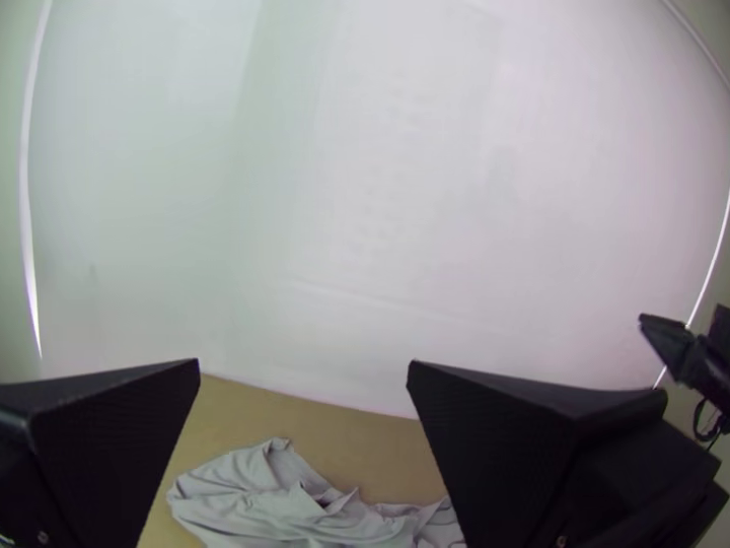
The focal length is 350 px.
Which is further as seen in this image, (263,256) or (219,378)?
(219,378)

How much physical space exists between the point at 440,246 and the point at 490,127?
0.222 metres

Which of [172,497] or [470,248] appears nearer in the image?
[172,497]

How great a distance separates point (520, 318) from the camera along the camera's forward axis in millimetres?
661

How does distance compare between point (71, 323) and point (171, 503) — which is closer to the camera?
point (171, 503)

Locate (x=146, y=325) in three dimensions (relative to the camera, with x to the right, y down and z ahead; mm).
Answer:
(-430, 103, 596)

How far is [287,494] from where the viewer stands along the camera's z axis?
16.04 inches

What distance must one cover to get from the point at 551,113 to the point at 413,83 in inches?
10.37

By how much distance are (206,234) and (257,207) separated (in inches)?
4.01

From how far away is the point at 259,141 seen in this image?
501 mm

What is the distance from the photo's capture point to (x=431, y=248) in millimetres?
591

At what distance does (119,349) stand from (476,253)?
0.751 meters

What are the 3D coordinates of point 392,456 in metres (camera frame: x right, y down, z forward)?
(0.063, 0.339, 0.595)

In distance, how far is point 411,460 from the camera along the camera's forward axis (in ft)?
1.962

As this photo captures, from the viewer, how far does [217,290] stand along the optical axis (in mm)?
584

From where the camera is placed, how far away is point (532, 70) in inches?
19.31

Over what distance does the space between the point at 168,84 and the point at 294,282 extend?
406 mm

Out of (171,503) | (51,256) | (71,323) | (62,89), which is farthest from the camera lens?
(71,323)

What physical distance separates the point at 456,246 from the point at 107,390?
0.586 m

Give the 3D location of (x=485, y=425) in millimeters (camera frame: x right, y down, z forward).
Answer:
(28, 33, 70)

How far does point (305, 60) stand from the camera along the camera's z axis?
1.514ft

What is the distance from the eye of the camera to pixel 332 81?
1.570 ft

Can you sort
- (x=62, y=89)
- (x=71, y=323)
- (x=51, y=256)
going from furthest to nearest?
(x=71, y=323)
(x=51, y=256)
(x=62, y=89)
